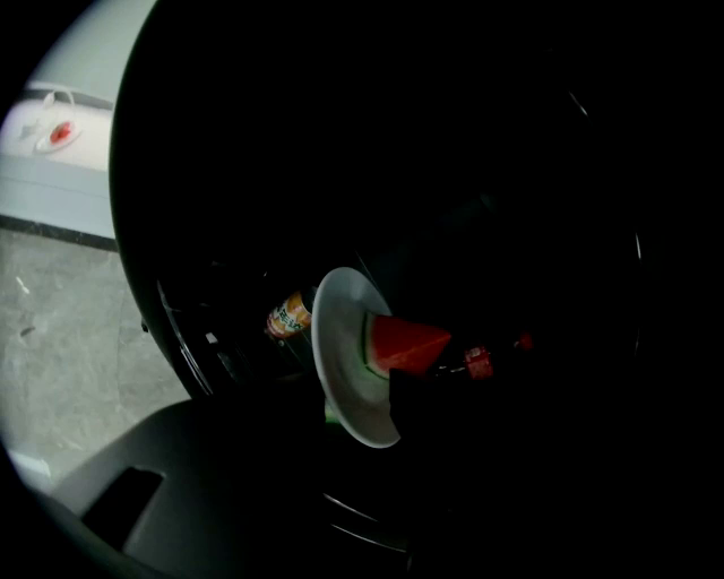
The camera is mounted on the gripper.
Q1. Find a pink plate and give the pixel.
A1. I don't see any pink plate in this image.

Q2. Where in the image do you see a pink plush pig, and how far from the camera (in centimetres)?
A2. This photo doesn't show any pink plush pig.

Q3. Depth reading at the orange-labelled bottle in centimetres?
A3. 25.9 cm

